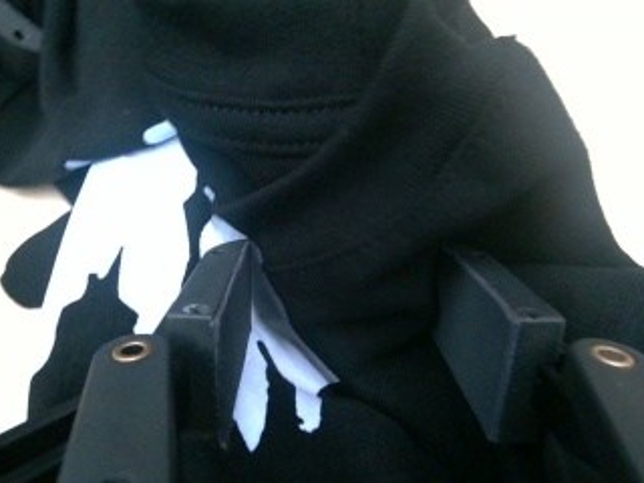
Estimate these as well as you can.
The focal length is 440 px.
Can you tell how far the surface at (286, 65) is from the camera, in cm? Leave out the unit.
8.6
Can you tell me which is farther away, the surface at (383, 200) or the surface at (21, 218)?
surface at (21, 218)
Estimate the distance between the camera and the garment near (435, 151). (in cm) Leave out the unit.
8.4
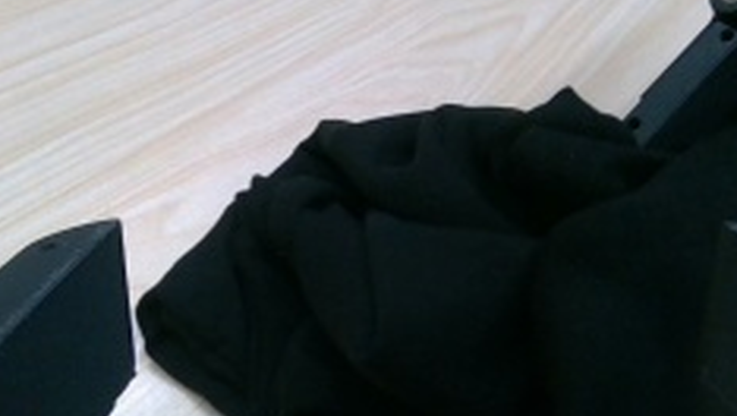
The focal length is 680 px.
Can you tell how far the surface at (228, 7) is from the camera, in cm? Leave out the unit.
34.0
Can you tell me which is farther away, the black cloth near (477, 304) or the surface at (555, 118)?
surface at (555, 118)
Estimate the distance between the camera and the surface at (99, 39). (in cm) Leave out the unit.
31.1
